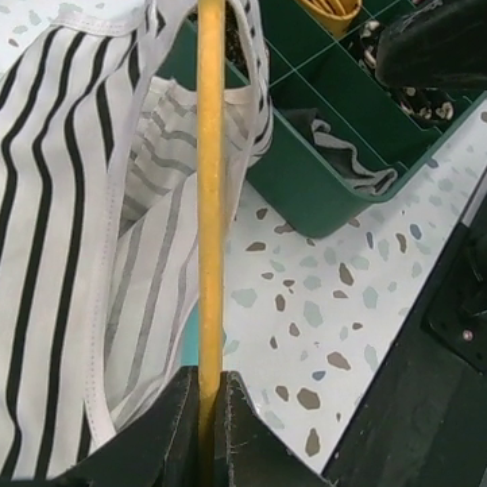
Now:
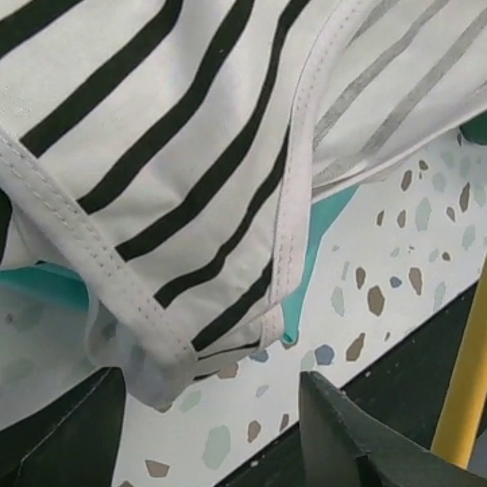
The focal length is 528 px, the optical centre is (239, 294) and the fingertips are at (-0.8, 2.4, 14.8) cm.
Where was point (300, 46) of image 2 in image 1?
[71, 357]
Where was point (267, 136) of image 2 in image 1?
[68, 427]
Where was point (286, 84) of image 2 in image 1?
[73, 386]
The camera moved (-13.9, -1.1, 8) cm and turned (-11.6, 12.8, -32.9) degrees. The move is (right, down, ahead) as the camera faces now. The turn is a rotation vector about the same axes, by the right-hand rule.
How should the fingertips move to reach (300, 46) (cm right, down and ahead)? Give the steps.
Match in image 1: (71, 357)
Lens distortion: small
With the camera's turn undone = (71, 357) rotated by (11.6, -12.8, 32.9) degrees = (-46, 106)
Parallax in x = -46 - 300 = -346 px
Pixels from centre = -46 - 239 = -285 px
Depth = (focal length · move right - pixels from centre · move ahead) / parallax = (528 · (-13.9) - (-285) · 8) / (-346) = (-7339.2 - (-2280)) / (-346) = -5059.2 / (-346) = 14.6 cm
Right of the camera = (x - centre x) · depth / focal length = (300 - 239) · 14.6 / 528 = 1.7 cm
Down from the camera = (y - centre y) · depth / focal length = (46 - 294) · 14.6 / 528 = -6.9 cm
From the fingertips = (right, down, depth) - fingertips = (1.7, -6.9, 14.6) - (-0.8, 2.4, 14.8) = (2.5, -9.3, -0.2) cm
Would closing now pinch that exact spot? no
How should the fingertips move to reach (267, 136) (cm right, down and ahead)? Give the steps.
Match in image 1: (68, 427)
Lens distortion: small
With the camera's turn undone = (68, 427) rotated by (11.6, -12.8, 32.9) degrees = (-87, 171)
Parallax in x = -87 - 267 = -354 px
Pixels from centre = -87 - 239 = -326 px
Depth = (focal length · move right - pixels from centre · move ahead) / parallax = (528 · (-13.9) - (-326) · 8) / (-354) = (-7339.2 - (-2608)) / (-354) = -4731.2 / (-354) = 13.4 cm
Right of the camera = (x - centre x) · depth / focal length = (267 - 239) · 13.4 / 528 = 0.7 cm
Down from the camera = (y - centre y) · depth / focal length = (136 - 294) · 13.4 / 528 = -4.0 cm
From the fingertips = (right, down, depth) - fingertips = (0.7, -4.0, 13.4) - (-0.8, 2.4, 14.8) = (1.5, -6.4, -1.4) cm
Would closing now pinch that exact spot? no
